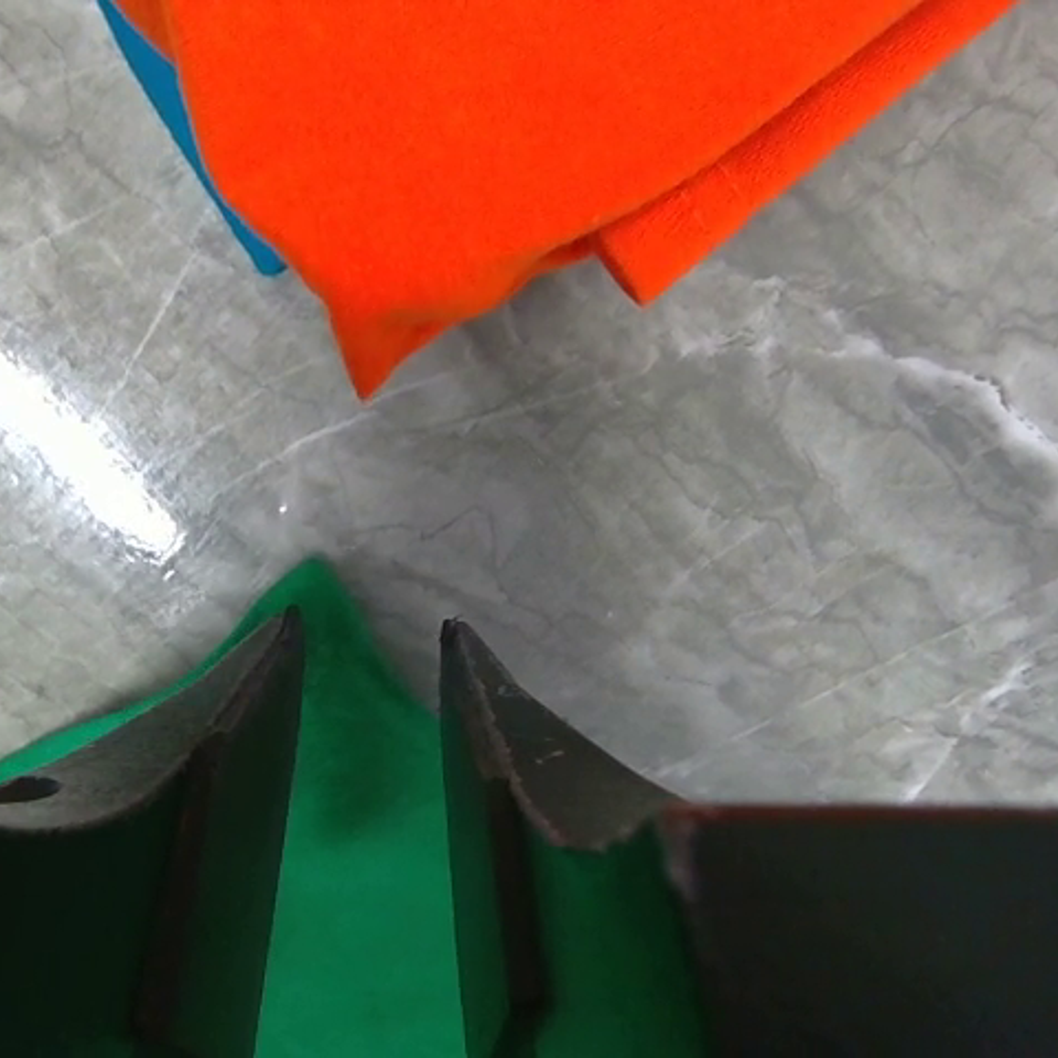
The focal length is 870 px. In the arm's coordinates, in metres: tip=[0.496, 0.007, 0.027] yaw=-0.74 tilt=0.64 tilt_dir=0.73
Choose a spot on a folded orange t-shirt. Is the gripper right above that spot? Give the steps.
Folded orange t-shirt: pixel (519, 155)
Where the gripper would land: (368, 617)
Gap right in the picture ≈ 0.016 m
Gap up in the picture ≈ 0.071 m
Picture right, in the arm's axes = (cos(yaw), sin(yaw)) = (cos(-0.74), sin(-0.74)) = (0.738, -0.674)
Picture up, in the arm's axes = (-sin(yaw), cos(yaw)) = (0.674, 0.738)
Move = gap right · picture right + gap up · picture up = 0.016 · (0.738, -0.674) + 0.071 · (0.674, 0.738) = (0.060, 0.042) m
New position = tip + move = (0.496, 0.007) + (0.060, 0.042) = (0.556, 0.049) m
Length of the move = √(0.060² + 0.042²) = 0.073 m
Lined up (within 0.02 m)? 0.073 ≥ 0.02, so no
